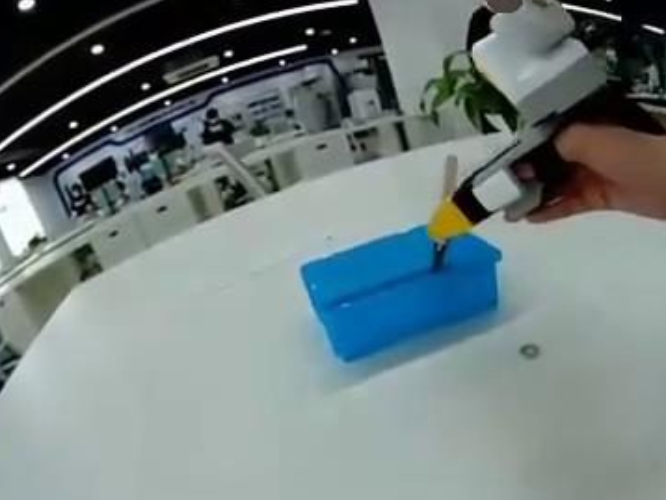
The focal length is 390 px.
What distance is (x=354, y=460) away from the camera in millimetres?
226

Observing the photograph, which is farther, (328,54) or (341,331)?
(328,54)

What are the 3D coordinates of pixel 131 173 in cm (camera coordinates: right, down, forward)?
(-279.1, -121.3, 499.4)

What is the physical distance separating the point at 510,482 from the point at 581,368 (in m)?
0.112

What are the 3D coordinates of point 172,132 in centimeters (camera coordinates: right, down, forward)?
(-215.1, -170.7, 494.8)

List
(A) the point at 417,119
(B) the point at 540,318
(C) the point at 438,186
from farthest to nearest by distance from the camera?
(A) the point at 417,119
(C) the point at 438,186
(B) the point at 540,318

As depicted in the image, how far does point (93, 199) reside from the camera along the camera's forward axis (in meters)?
4.535

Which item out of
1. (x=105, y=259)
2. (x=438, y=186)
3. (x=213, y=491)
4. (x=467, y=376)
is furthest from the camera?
(x=105, y=259)

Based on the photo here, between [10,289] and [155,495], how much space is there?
293.3 centimetres

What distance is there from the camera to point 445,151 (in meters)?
1.077

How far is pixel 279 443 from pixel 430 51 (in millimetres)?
3195

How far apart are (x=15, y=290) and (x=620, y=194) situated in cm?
319.2

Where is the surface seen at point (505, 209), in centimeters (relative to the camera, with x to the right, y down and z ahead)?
(11.6, -3.2, 25.1)

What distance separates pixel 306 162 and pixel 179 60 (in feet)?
10.879

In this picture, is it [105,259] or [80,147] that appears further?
[80,147]

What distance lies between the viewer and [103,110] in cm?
483.7

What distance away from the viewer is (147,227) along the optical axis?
2449mm

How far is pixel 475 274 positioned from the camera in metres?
0.322

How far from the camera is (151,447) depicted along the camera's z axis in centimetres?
28.6

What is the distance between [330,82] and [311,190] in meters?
4.738

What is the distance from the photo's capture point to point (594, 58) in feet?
0.578

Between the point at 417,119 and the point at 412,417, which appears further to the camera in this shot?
the point at 417,119

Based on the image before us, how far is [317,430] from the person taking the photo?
0.260 m
